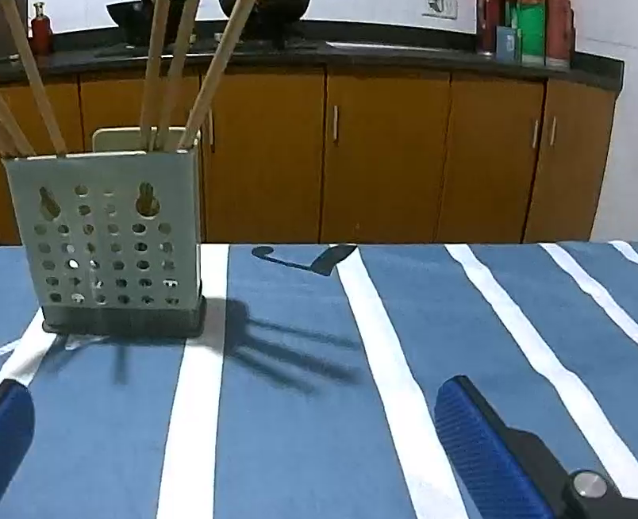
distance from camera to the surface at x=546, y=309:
423 mm
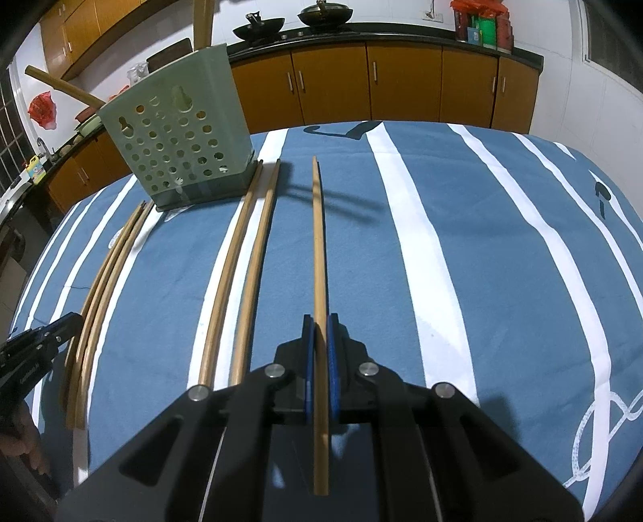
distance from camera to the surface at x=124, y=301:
162 mm
